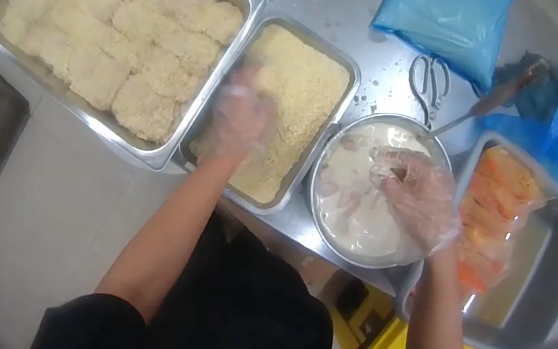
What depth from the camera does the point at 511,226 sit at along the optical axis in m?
0.541

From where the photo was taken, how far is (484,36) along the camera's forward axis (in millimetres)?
591

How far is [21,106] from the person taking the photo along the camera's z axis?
4.009ft

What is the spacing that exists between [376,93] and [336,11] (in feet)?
0.576

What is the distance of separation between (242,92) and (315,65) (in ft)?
0.546

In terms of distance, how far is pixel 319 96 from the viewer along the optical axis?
592 millimetres

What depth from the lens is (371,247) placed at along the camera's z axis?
0.551 meters

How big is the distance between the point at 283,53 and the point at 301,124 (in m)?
0.127

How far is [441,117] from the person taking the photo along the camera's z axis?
2.115ft

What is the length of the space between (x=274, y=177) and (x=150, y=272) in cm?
28.8

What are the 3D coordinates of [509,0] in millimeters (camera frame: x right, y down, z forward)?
(522, -354, 601)

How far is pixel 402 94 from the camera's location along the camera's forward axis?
2.117 feet

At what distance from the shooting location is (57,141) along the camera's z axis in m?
1.319

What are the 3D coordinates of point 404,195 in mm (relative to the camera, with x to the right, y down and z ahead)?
(146, 28, 402)

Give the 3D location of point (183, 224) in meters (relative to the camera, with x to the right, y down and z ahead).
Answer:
(-0.116, 0.064, 0.428)

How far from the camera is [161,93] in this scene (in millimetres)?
554
